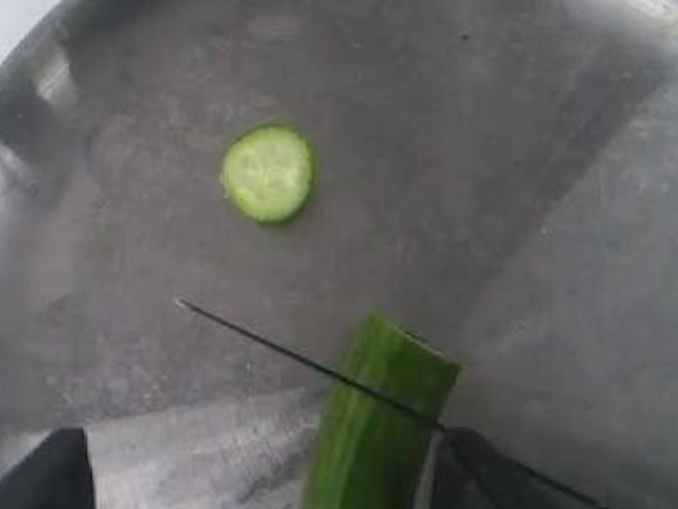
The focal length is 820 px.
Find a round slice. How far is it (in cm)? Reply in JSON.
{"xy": [265, 175], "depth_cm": 20.8}
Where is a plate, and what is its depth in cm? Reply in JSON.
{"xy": [542, 103], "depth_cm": 21.9}
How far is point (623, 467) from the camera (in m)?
0.200
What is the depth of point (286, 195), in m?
0.207
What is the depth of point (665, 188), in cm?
21.5
